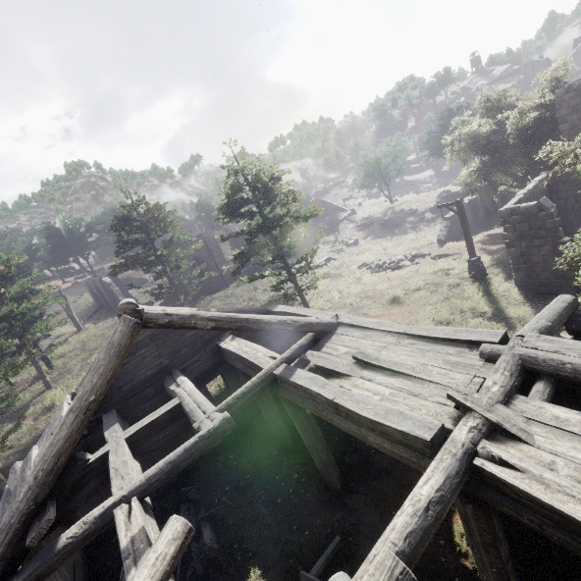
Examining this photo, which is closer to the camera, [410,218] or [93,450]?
[93,450]

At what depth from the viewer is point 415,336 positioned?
7.12m

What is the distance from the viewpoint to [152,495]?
11115 mm

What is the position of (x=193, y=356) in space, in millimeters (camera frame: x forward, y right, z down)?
(11444, -3489, 2372)

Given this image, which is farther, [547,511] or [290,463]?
[290,463]

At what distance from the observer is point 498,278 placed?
17583mm

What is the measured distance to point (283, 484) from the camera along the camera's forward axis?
1058 cm

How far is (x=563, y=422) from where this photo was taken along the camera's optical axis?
4.17 meters

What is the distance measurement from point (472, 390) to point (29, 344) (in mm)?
26888

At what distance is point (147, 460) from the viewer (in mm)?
10966

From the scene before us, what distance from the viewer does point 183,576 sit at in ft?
28.7

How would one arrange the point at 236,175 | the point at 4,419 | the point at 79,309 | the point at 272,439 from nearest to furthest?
the point at 272,439 < the point at 236,175 < the point at 4,419 < the point at 79,309

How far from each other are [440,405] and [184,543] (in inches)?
171

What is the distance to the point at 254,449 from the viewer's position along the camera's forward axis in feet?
38.2

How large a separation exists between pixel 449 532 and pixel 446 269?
16.2m

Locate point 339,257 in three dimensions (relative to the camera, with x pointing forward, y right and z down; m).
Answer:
(35.94, 5.57, -3.82)

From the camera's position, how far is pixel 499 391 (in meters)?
4.81

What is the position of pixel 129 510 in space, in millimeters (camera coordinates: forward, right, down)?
(5859, -2930, 3988)

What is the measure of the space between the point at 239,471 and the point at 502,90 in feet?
106

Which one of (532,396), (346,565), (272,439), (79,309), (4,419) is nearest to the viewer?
(532,396)

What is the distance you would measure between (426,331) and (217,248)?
103ft

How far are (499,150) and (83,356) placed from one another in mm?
36559

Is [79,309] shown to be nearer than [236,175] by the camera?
No
